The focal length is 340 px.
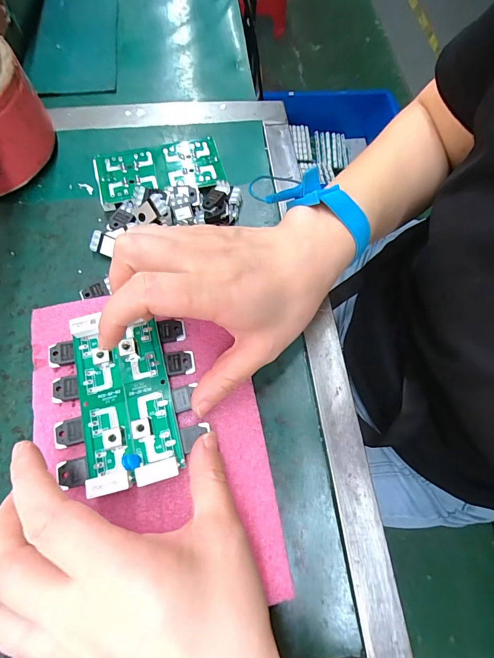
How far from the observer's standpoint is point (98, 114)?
0.318 m

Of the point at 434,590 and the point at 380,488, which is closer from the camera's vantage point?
the point at 380,488

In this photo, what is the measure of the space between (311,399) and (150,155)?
0.245m

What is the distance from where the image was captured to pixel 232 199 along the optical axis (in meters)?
0.288

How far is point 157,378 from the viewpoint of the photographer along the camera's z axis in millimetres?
216

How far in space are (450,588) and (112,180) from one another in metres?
1.138

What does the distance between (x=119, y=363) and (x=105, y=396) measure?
0.021 m

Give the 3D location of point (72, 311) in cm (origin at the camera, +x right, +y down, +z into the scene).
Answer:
(-12.2, -1.2, 24.0)

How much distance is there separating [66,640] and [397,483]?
0.356 metres

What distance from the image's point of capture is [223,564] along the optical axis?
14.8 cm

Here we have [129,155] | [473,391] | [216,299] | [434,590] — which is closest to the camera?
[216,299]

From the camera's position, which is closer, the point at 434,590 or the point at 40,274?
the point at 40,274

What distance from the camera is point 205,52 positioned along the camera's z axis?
363mm

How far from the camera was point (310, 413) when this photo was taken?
23.5 cm

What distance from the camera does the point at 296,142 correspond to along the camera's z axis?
1194mm

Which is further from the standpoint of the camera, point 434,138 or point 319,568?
point 434,138

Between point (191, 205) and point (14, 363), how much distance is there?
0.177 meters

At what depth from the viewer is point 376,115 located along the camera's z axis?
1.261 metres

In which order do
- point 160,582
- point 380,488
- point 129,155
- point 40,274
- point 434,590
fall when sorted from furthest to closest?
1. point 434,590
2. point 380,488
3. point 129,155
4. point 40,274
5. point 160,582

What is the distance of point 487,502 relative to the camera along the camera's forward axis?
1.174ft

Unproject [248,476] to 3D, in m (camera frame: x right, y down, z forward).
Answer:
(0.001, 0.088, 0.205)

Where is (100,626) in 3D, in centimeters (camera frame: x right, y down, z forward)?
(-5.5, 11.2, 13.0)

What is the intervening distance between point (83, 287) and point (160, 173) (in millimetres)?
117
